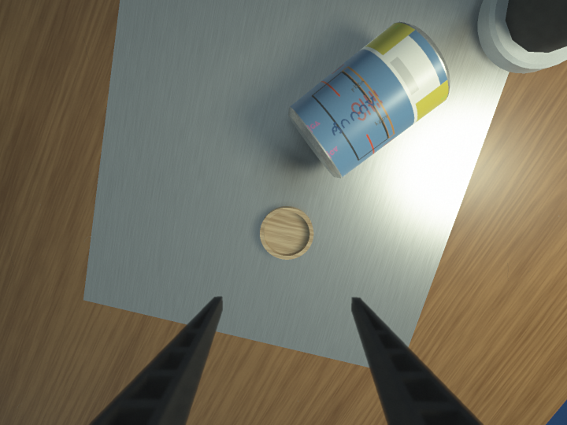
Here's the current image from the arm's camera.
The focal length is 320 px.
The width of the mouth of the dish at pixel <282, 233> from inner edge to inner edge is 46 millimeters.
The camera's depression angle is 78 degrees.
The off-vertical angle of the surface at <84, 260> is 89 degrees.
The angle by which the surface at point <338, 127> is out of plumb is 90 degrees.
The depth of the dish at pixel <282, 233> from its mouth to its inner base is 7 millimeters.
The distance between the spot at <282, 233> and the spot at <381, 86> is 165 millimeters.
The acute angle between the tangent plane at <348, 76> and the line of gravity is 47 degrees.
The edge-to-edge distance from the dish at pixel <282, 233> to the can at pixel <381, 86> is 49 millimeters.
